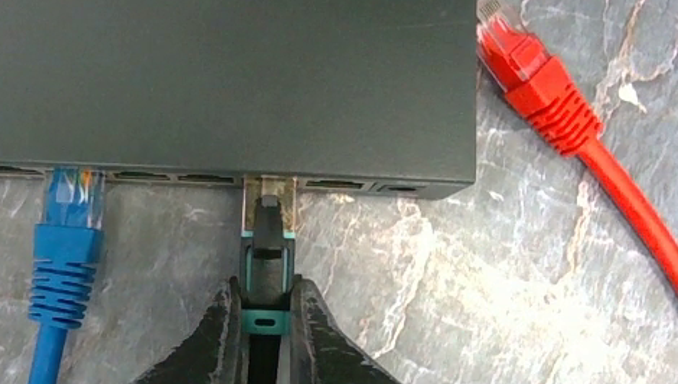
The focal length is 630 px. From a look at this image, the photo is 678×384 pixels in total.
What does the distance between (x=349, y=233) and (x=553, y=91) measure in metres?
0.058

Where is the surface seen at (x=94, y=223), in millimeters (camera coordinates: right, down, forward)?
(-55, 7, 135)

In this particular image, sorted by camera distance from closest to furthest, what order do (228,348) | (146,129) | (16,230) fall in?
(228,348) < (146,129) < (16,230)

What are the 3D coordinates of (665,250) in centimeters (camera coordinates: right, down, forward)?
(8.0, 1.5, 16.1)

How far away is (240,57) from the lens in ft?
0.413

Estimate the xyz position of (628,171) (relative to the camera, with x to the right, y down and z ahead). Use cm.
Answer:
(7.3, -0.5, 16.6)

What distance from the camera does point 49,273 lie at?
131mm

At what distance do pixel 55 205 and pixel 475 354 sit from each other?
0.105 meters

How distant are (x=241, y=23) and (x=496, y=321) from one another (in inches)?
3.67

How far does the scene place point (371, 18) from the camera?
5.06 inches

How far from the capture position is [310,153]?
12.6cm

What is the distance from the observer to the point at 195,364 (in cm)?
9.1

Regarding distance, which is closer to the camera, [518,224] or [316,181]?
[316,181]

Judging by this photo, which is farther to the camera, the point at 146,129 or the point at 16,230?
the point at 16,230

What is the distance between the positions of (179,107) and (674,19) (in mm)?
131

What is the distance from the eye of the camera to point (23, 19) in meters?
0.122

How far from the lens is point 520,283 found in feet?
0.521

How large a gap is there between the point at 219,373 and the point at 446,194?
7.7 cm

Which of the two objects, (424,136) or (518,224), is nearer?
(424,136)

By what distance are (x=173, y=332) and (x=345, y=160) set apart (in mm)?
61

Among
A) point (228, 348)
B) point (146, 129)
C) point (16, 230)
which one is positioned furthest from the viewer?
point (16, 230)

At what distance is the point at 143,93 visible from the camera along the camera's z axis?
0.406 ft

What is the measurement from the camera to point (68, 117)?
122mm
